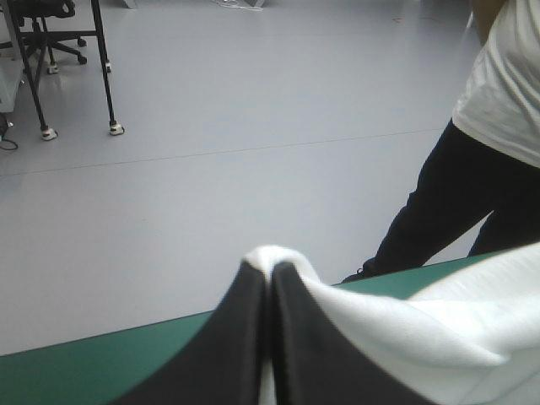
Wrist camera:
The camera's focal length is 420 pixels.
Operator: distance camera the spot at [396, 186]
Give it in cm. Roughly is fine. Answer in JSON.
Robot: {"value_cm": 233}
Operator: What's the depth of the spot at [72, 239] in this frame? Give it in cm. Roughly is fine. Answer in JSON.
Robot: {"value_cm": 188}
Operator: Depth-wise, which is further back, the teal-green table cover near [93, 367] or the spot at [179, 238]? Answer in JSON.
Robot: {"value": "spot at [179, 238]"}
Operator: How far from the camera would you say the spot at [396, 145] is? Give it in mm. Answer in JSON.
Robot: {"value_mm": 2671}
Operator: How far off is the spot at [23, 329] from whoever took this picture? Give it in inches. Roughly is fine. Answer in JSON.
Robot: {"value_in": 60}
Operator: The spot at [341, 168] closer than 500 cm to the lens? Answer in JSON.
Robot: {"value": true}
